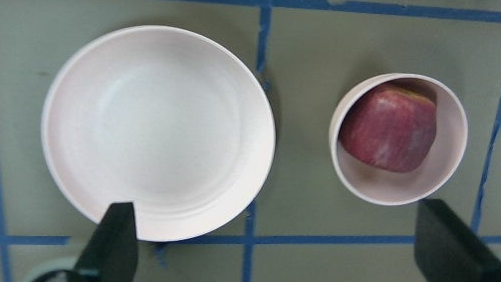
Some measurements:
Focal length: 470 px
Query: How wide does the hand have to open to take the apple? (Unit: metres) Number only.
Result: 0.075
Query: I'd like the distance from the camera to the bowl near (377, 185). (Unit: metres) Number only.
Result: 0.433
